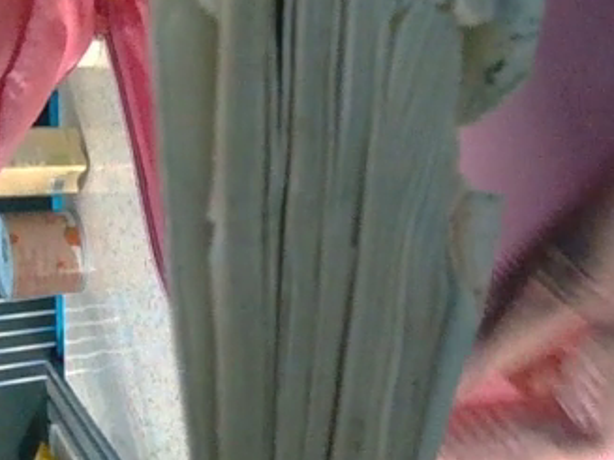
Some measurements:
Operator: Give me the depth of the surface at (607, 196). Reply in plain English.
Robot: It's about 7.7 inches away.
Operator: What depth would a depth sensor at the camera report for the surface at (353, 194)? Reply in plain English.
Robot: I'd say 2.0 inches.
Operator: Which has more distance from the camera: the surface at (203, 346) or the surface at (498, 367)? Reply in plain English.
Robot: It's the surface at (498, 367).
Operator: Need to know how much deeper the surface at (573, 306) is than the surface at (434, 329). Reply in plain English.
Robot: Approximately 6.0 inches.
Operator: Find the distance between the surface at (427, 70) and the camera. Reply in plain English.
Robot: The camera is 2.0 inches from the surface at (427, 70).
